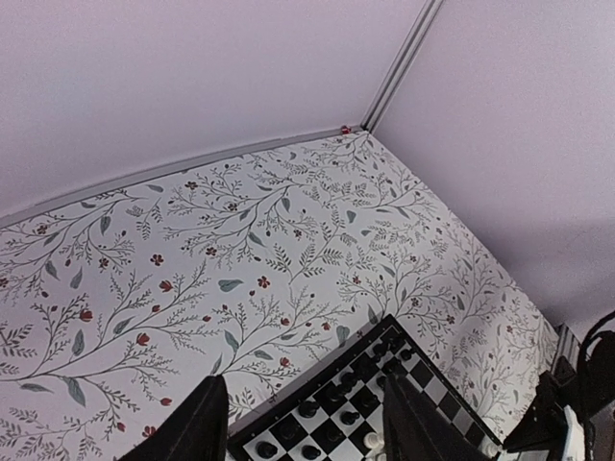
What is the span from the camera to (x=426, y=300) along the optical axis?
1.641 ft

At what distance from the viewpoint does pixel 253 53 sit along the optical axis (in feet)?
1.512

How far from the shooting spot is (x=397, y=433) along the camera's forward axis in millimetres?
79

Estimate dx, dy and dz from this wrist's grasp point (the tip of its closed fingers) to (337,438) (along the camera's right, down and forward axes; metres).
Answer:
(0.035, 0.176, 0.207)

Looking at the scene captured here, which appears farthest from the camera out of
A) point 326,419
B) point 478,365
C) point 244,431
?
point 478,365

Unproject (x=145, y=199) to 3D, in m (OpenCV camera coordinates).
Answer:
(-0.231, -0.039, 0.439)

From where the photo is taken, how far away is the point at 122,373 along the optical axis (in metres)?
0.286

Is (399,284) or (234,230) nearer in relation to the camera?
(234,230)

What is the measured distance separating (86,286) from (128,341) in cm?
8.7

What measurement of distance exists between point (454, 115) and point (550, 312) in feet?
1.730

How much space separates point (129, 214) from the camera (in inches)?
16.23

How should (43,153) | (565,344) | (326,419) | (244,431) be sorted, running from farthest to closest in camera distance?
(565,344)
(43,153)
(326,419)
(244,431)

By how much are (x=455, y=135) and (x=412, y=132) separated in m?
0.117

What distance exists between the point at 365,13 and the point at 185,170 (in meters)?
0.441

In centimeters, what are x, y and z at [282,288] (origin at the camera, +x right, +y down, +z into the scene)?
(-3.0, 8.3, 42.7)

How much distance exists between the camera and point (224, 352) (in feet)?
1.132

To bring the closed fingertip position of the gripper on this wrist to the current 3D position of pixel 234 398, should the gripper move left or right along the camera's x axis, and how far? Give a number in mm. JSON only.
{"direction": "left", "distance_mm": 75}

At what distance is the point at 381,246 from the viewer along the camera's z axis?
21.48 inches

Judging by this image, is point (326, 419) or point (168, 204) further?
point (168, 204)

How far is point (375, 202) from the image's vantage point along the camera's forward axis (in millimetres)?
618

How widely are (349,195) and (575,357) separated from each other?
0.658 meters

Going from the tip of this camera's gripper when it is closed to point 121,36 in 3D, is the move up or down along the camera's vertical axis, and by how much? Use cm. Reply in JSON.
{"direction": "up", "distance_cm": 27.9}

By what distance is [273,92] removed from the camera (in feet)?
1.831

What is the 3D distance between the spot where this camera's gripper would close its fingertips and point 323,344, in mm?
317

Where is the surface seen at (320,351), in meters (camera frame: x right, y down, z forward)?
(0.020, 0.155, 0.386)

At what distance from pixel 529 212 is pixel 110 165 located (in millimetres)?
815

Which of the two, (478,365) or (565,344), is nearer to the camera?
(478,365)
